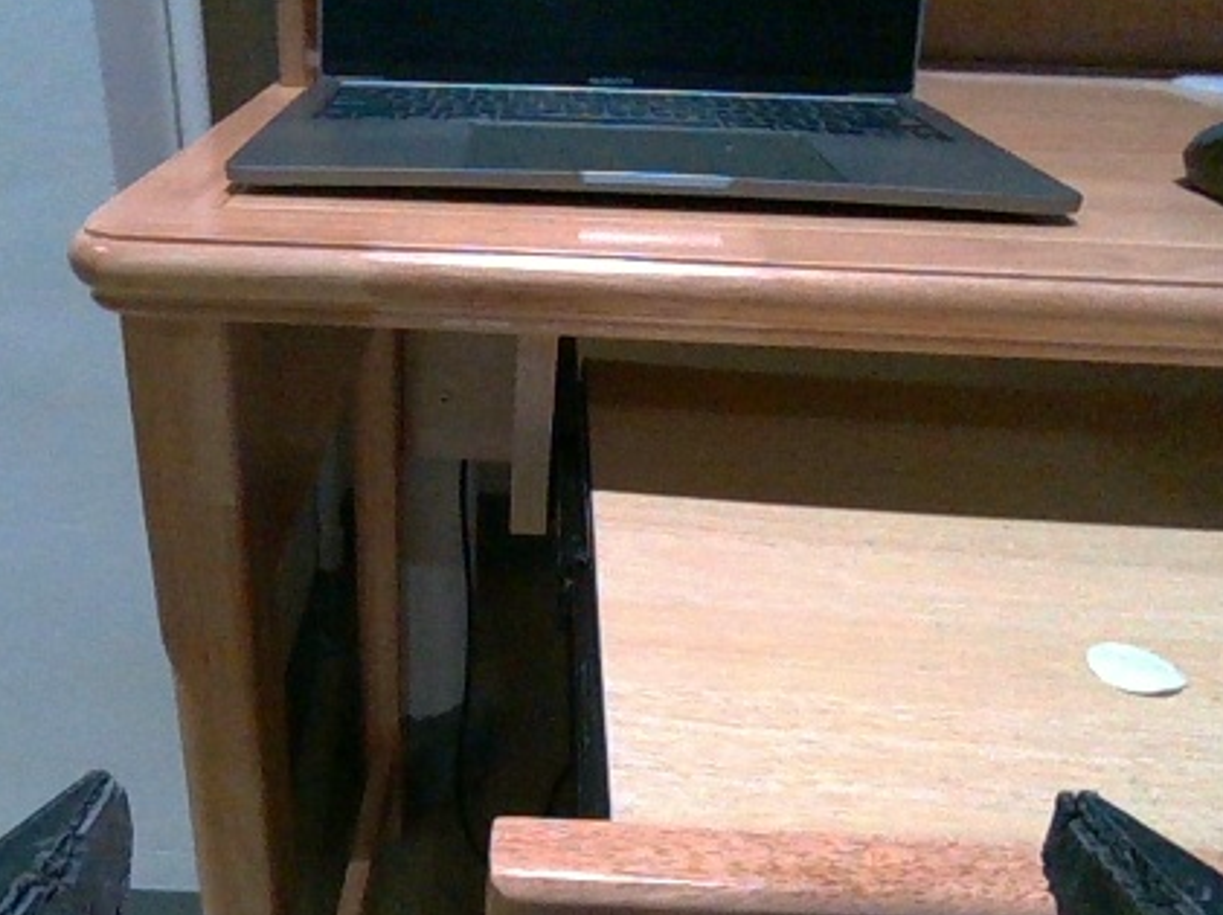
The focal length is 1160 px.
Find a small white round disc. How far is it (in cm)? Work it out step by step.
Location: (1140, 669)
Endpoints: (1090, 669), (1180, 669)
Span in the image = 1180 - 1090 = 90 px
True span ≈ 2.5 cm
Depth = focal length × true span / span in the image = 1160 × 2.5 / 90 = 32.2 cm
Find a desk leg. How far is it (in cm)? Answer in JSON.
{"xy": [230, 745], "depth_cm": 46.3}
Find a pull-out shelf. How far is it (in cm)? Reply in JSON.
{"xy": [922, 713], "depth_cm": 29.2}
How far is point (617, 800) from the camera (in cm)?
25.8
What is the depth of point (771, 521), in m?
0.37
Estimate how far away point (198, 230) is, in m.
0.36
